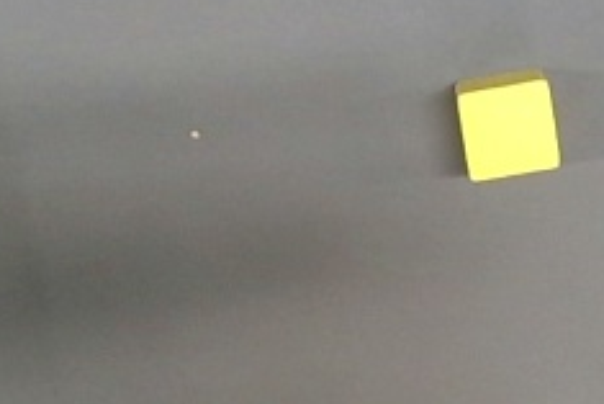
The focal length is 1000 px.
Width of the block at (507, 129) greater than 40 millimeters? Yes.
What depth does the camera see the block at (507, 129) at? Close to 53.9 centimeters.
